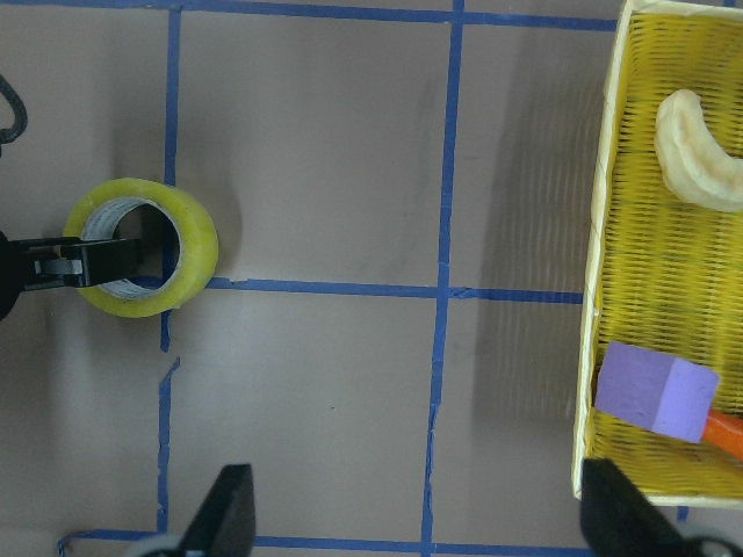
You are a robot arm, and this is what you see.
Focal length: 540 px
* **the tape at pixel (94, 219) left/right from fingers:** Left by 0.237 m
* **the tape at pixel (94, 219) distance along gripper axis:** 0.275 m
